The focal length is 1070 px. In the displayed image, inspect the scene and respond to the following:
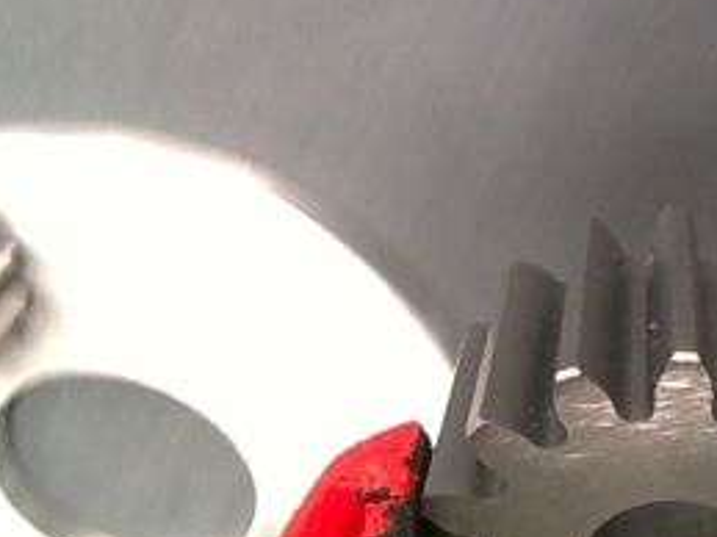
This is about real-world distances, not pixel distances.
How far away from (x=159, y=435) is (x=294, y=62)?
0.247 feet

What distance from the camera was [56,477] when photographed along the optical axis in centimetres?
20.4

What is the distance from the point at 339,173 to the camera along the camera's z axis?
0.159 metres

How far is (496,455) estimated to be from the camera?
0.265 feet

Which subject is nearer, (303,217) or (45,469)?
(303,217)

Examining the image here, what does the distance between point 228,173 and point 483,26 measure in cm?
4.4

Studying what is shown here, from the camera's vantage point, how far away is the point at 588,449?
7.9 cm

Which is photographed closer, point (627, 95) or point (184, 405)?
point (627, 95)

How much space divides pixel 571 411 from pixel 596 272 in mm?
15

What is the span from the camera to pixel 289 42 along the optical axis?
15.0 centimetres

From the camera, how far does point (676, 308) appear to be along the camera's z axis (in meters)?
0.079

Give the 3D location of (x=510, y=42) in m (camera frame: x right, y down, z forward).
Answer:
(0.020, -0.031, 0.143)

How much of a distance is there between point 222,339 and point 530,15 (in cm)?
7.0

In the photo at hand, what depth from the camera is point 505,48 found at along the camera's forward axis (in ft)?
0.470

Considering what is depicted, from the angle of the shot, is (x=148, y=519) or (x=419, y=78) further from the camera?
(x=148, y=519)

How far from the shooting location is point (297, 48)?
0.493 ft

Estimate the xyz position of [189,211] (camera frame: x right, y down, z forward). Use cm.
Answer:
(-2.3, -0.8, 16.0)

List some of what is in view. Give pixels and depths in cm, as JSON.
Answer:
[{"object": "disc", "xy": [275, 314], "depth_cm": 16.9}]
